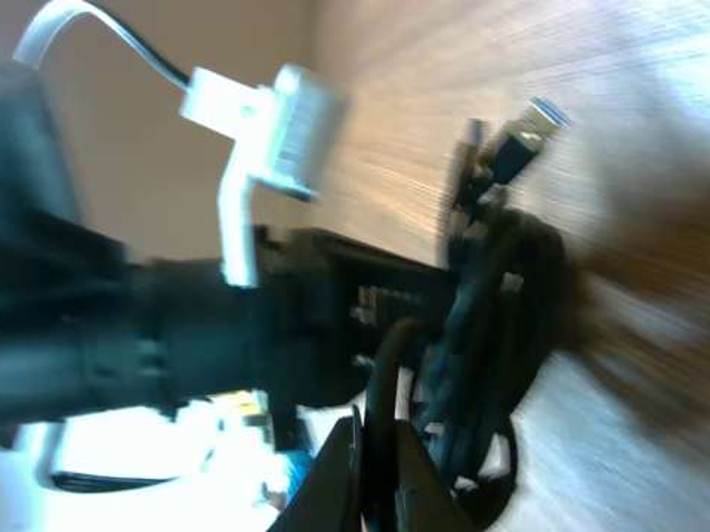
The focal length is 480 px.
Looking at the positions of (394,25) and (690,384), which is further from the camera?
(394,25)

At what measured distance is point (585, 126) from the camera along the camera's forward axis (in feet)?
0.627

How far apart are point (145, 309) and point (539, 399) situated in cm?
17.5

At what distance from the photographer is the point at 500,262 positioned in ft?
0.483

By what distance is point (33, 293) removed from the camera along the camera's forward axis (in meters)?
0.151

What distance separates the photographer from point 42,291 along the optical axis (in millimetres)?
153

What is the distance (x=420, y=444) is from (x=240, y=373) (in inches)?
4.20

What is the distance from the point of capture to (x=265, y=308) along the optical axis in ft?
0.530

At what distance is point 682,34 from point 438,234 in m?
0.190

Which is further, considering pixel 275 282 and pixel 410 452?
pixel 275 282

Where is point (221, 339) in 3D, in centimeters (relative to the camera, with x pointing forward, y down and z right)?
(16.9, 2.5, -4.6)

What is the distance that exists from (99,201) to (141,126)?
5.27 inches

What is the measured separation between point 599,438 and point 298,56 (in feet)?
2.458

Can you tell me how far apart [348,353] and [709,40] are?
15.4 cm

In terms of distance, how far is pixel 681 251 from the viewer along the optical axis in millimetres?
150

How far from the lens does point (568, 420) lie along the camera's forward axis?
0.203 m

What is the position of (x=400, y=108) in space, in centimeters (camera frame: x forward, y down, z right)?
(38.9, -12.8, 3.7)

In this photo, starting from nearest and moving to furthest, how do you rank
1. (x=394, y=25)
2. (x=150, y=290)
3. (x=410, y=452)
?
(x=410, y=452), (x=150, y=290), (x=394, y=25)

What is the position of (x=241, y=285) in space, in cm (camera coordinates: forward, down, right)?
(17.0, 0.7, -3.9)

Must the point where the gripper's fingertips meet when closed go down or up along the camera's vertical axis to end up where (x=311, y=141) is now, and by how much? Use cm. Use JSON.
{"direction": "up", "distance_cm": 7.7}

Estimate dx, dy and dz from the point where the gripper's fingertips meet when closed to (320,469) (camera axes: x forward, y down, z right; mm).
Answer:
(-25, -5, -9)

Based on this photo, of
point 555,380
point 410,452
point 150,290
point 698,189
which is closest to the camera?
point 410,452

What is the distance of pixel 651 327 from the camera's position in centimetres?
16.2

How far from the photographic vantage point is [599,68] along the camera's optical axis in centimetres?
18.3

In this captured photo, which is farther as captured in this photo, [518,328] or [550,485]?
[550,485]

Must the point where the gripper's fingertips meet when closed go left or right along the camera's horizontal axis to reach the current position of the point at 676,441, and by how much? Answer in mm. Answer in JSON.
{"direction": "right", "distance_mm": 102}

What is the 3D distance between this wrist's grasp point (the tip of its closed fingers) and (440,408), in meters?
0.051
